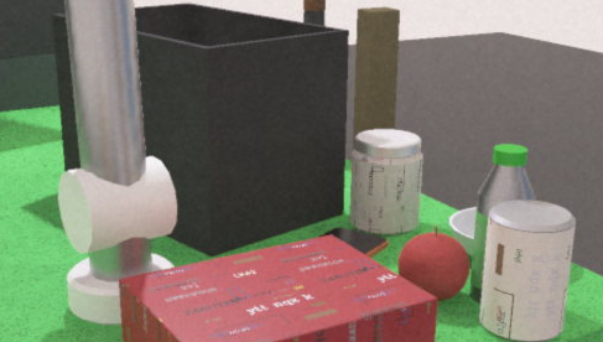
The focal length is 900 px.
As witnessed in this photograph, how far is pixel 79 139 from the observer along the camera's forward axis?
0.79 meters

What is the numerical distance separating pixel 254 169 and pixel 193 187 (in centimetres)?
6.8

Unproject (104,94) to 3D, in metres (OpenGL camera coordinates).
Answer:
(-0.164, 0.063, -0.763)

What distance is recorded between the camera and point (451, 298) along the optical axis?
863mm

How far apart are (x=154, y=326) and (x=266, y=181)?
31.7 centimetres

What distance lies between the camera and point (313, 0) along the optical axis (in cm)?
121.3

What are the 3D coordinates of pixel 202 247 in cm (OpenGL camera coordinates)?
(-10.5, -8.1, -96.3)

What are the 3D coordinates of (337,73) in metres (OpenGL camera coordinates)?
(0.041, 0.109, -1.023)

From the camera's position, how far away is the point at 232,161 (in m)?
0.94

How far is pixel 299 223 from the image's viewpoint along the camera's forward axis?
1.03 m

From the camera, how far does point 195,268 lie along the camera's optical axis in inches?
30.69

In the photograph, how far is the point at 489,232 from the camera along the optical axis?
2.541 feet

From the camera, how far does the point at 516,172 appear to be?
2.676 ft

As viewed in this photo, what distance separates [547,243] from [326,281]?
18.8cm

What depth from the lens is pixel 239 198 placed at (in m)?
0.96
